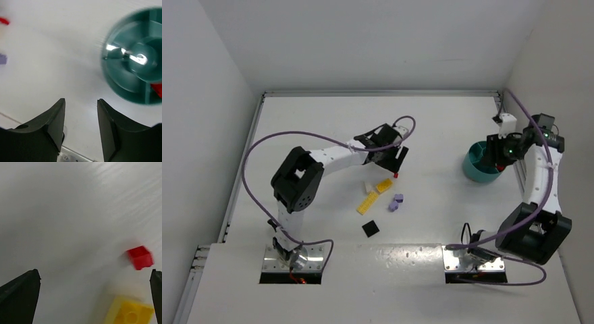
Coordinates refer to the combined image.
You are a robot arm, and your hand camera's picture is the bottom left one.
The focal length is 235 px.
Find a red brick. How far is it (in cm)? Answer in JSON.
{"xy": [140, 256], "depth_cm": 18.2}
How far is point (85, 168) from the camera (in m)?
0.18
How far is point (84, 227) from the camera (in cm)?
19.2
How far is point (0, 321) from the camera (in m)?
0.09
